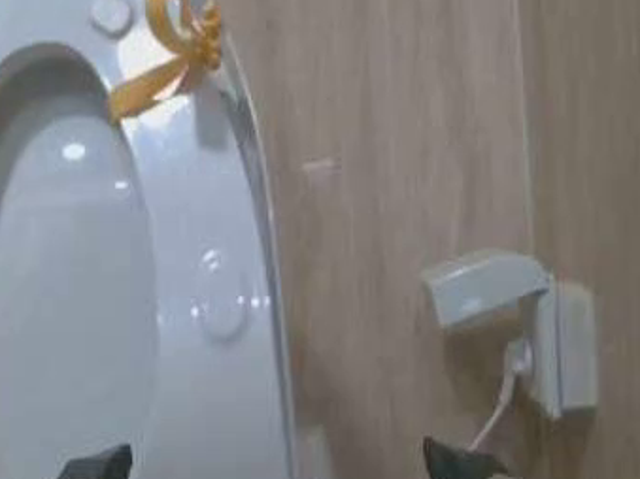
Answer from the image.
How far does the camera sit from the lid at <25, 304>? It's roughly 47.8 centimeters from the lens.
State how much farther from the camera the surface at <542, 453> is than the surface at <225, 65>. Close to 19.6 centimeters.
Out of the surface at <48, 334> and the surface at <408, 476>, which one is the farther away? The surface at <408, 476> is the more distant one.
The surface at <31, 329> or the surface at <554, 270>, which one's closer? The surface at <31, 329> is nearer.
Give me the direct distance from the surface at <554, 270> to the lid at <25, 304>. approx 52.9 centimeters
